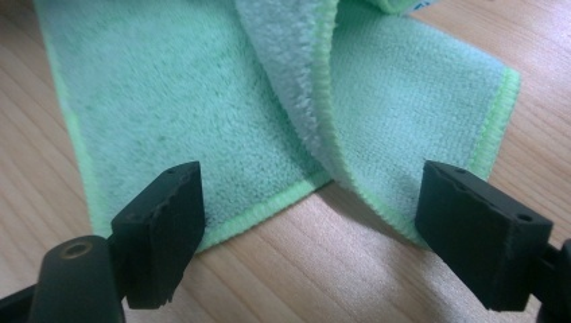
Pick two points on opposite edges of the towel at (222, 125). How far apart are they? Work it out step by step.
Real size ≈ 18.2 cm
Edge pixels: (66, 125), (505, 125)
Size in pixels = 505 − 66 = 439 px
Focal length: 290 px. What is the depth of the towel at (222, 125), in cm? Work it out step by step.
Depth = focal length × real size ÷ size in pixels = 290 × 18.2 ÷ 439 = 12.0 cm
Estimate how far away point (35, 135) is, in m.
0.122
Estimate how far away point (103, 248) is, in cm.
5.9
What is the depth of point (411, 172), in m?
0.098
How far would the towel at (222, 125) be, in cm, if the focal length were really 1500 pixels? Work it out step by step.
Depth = focal length × real size ÷ size in pixels = 1500 × 18.2 ÷ 439 = 62.2 cm
